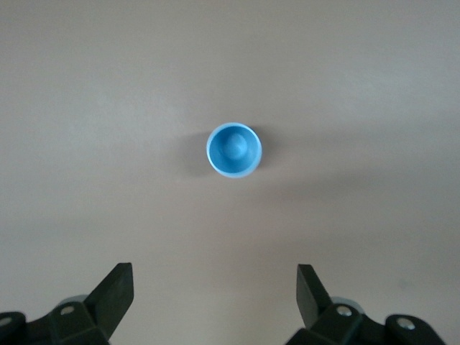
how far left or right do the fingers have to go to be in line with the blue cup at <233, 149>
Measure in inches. Right by 0.5 in
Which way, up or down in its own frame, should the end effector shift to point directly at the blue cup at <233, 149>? Up
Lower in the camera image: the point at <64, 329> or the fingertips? The point at <64, 329>
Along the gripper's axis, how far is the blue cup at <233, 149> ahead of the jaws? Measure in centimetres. 33.6 cm
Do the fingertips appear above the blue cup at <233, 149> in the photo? No
